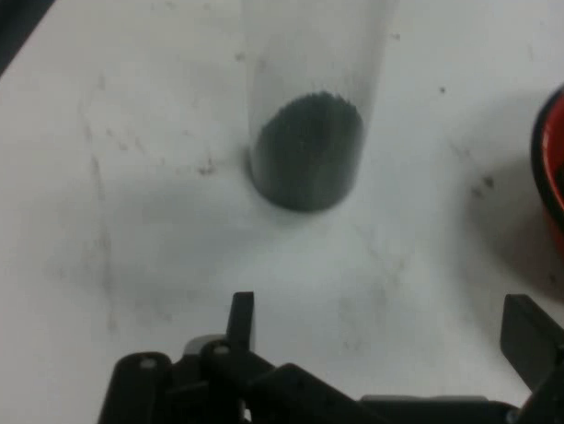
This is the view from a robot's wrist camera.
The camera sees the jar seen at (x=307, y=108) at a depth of 9.9 in.
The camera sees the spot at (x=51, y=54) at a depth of 15.1 in.
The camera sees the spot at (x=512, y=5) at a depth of 16.5 in.
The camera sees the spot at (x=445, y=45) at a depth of 15.5 in.
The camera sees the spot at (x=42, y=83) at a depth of 14.5 in.
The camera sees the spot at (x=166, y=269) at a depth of 11.7 in.
